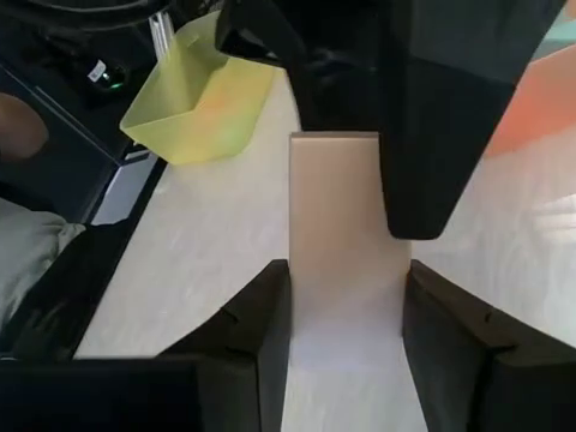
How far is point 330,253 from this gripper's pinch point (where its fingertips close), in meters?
0.01

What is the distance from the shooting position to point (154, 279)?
35.7 cm

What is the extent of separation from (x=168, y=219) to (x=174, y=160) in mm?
69

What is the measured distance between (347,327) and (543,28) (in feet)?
0.27

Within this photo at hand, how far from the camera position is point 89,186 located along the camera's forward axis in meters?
2.31

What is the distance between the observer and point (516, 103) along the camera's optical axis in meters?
0.23

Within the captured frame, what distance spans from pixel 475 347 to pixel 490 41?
62 millimetres

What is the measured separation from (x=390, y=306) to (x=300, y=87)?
0.07 m

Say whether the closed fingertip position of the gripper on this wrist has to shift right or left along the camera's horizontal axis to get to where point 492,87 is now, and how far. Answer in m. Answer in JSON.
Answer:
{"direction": "right", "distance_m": 0.031}

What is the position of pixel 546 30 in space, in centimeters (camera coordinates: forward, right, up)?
(8.3, 5.7, 4.1)

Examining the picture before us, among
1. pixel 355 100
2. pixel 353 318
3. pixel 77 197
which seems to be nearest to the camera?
pixel 353 318

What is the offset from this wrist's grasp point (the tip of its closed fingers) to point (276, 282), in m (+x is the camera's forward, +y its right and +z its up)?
(-0.020, -0.016, 0.003)

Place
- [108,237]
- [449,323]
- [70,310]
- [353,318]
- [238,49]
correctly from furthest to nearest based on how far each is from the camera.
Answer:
[108,237], [70,310], [238,49], [353,318], [449,323]

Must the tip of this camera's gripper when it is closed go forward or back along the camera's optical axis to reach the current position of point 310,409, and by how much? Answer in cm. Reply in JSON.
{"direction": "forward", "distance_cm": 11.9}

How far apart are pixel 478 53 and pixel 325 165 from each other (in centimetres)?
4.0

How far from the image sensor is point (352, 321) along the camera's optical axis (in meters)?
0.10

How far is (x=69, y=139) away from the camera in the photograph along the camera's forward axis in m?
2.26

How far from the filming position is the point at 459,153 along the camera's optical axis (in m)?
0.09

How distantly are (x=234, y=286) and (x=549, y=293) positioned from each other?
209mm

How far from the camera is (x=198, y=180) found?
412 mm

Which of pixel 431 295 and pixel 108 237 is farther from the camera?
pixel 108 237

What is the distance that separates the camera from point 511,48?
0.272ft

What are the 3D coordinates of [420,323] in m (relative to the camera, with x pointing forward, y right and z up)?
(0.083, 0.029, -0.023)

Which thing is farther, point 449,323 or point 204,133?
point 204,133

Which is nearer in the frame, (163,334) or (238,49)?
(238,49)

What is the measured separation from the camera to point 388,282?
9.8cm

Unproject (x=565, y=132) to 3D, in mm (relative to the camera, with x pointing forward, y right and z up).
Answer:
(247, 181, 54)
